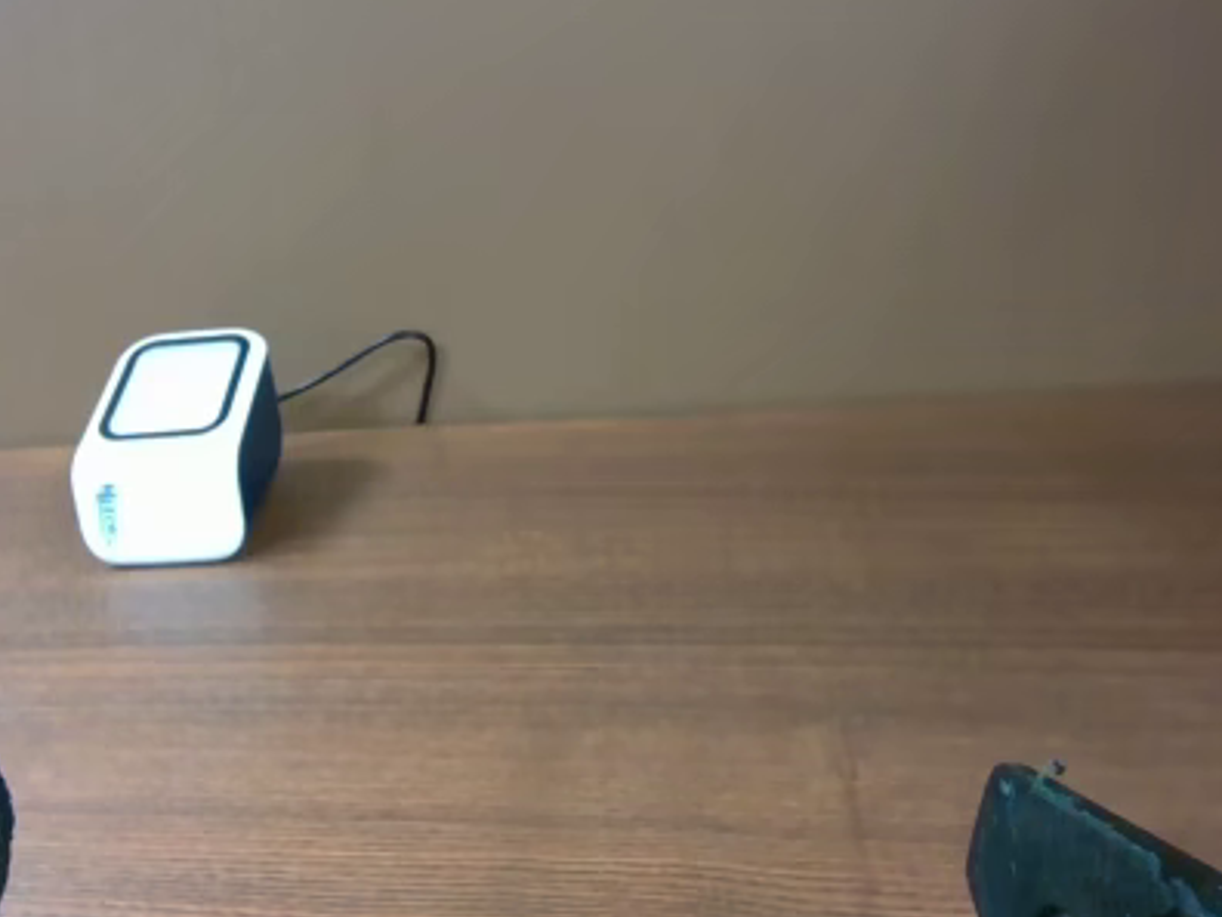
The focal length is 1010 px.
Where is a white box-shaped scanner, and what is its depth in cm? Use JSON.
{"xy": [180, 439], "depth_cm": 50.4}
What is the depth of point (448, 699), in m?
0.40
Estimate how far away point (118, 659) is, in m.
0.45
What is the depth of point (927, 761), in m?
0.34
